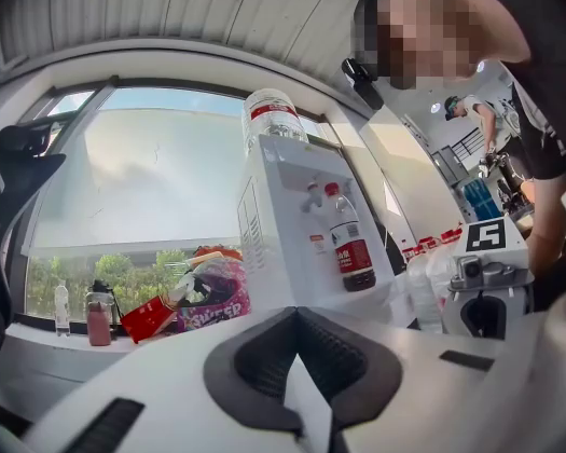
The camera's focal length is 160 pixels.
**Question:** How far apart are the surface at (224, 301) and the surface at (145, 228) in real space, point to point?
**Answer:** 60.9 centimeters.

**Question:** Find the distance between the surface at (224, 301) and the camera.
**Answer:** 45.8 centimeters.

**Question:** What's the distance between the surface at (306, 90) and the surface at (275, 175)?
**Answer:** 206.3 centimeters.

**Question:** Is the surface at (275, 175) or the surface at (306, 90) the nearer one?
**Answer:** The surface at (275, 175).

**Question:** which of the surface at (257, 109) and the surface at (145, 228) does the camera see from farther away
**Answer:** The surface at (145, 228).

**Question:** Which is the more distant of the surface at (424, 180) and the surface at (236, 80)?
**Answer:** The surface at (236, 80).

